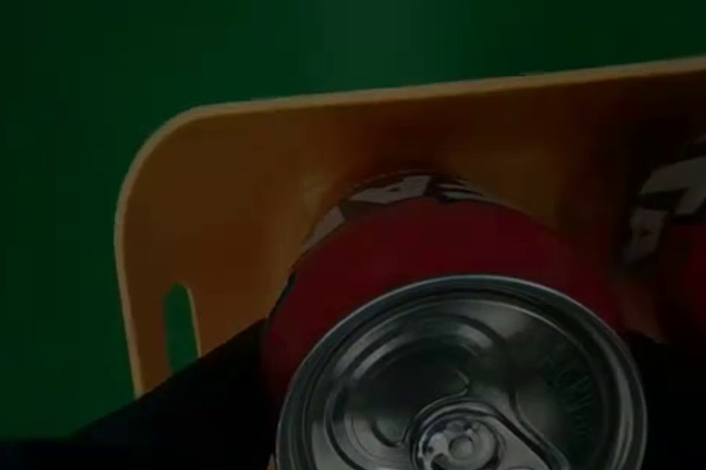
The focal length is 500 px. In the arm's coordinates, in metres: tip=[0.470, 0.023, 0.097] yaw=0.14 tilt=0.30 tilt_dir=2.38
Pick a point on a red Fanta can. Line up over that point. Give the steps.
Red Fanta can: pixel (457, 421)
Going straight down, the gripper lands at: (424, 338)
Error right in the picture: about 0.009 m
Error up in the picture: about -0.001 m
Picture right, in the arm's axes = (cos(yaw), sin(yaw)) = (cos(0.14), sin(0.14)) = (0.990, 0.140)
Picture up, in the arm's axes = (-sin(yaw), cos(yaw)) = (-0.140, 0.990)
Move = error right * picture right + error up * picture up = 0.009 * (0.990, 0.140) + (-0.001) * (-0.140, 0.990) = (0.009, 0.000) m
Target = tip + move = (0.470, 0.023) + (0.009, 0.000) = (0.479, 0.023) m
Distance to move = sqrt(0.009^2 + 0.000^2) = 0.009 m
Lined up before the move (within 0.02 m)? 0.009 < 0.02, so yes
